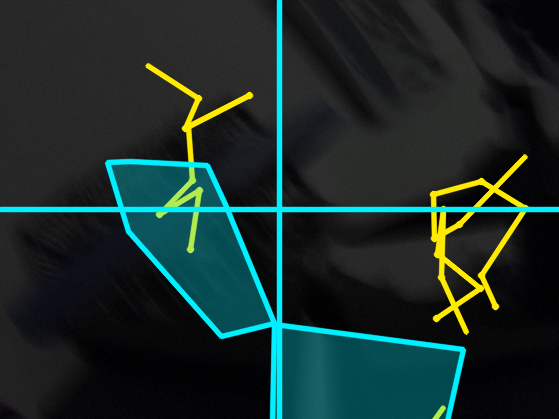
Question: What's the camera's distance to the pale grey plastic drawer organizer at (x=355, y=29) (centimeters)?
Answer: 48.4

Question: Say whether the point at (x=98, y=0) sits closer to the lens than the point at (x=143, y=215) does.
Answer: no

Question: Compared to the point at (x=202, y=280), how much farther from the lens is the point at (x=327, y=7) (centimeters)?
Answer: 27.3

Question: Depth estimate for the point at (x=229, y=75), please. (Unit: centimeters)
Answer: 41.6

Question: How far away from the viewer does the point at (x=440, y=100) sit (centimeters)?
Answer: 58.1

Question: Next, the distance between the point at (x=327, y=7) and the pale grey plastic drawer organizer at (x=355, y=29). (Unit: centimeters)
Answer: 7.0

